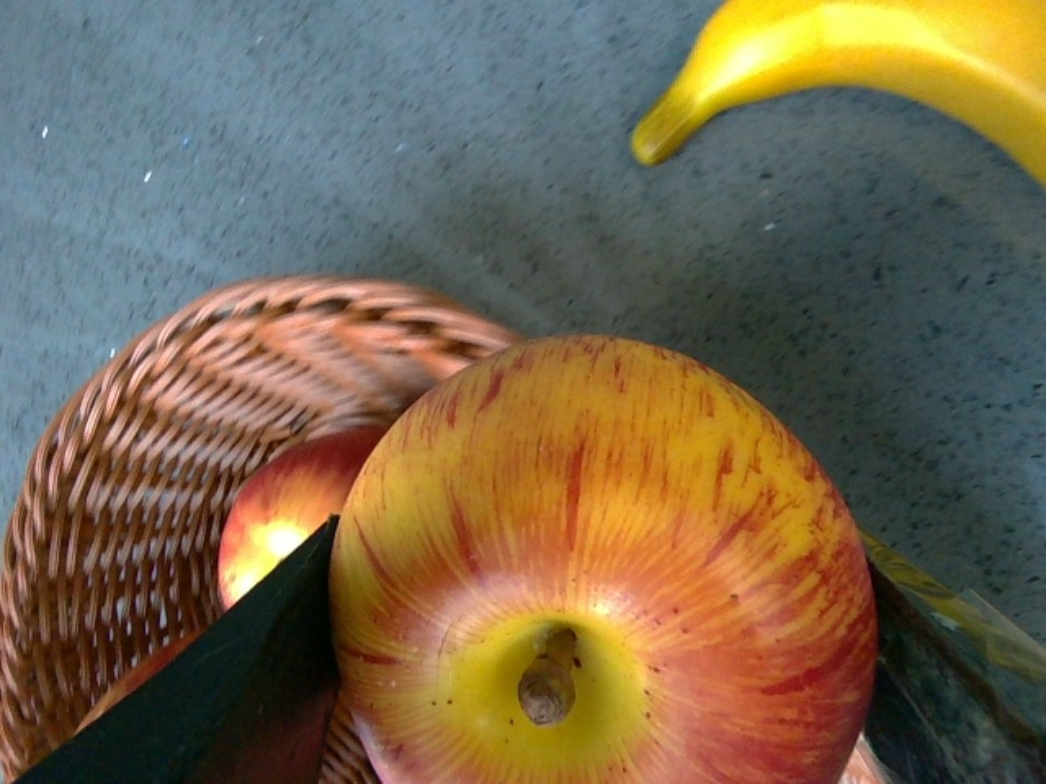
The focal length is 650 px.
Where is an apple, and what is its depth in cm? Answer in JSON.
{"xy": [600, 579], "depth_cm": 6.9}
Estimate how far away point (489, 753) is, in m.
0.076
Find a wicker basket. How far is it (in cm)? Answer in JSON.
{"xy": [270, 363], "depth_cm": 21.3}
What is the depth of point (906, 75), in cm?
19.1
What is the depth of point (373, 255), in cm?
26.5
